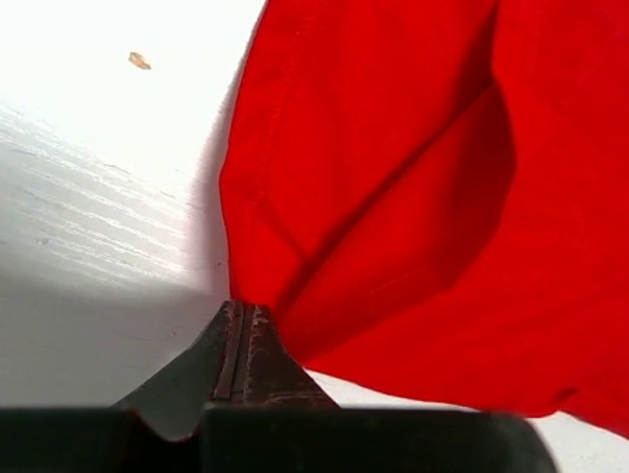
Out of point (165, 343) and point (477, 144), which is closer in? point (165, 343)
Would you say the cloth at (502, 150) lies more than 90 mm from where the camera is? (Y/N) Y
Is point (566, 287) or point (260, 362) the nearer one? point (260, 362)
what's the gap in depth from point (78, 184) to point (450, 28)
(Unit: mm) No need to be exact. 37 mm
